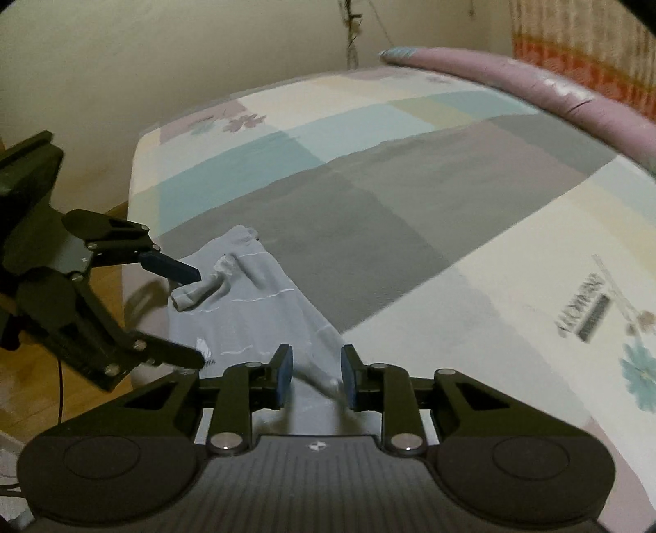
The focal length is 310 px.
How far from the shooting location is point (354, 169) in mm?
375

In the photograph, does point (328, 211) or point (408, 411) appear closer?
point (408, 411)

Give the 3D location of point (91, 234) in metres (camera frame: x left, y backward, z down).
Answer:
(0.177, -0.188, -0.037)

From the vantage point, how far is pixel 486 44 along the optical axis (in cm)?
162.9

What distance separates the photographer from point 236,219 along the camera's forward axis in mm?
337

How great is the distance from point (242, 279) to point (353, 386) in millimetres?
179

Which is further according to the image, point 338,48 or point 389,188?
point 338,48

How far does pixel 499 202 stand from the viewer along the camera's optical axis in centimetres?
29.9

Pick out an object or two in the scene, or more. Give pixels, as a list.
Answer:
- floor [37, 389]

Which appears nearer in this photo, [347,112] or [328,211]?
[328,211]

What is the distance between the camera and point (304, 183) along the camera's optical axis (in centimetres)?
36.8

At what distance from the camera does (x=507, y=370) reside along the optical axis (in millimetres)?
179

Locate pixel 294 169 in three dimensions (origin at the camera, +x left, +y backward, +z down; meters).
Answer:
(0.031, -0.395, -0.153)

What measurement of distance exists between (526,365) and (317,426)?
6.02 inches

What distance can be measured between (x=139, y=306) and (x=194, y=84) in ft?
4.479

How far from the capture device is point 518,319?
203 millimetres

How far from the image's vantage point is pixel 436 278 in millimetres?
240

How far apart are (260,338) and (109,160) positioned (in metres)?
1.517
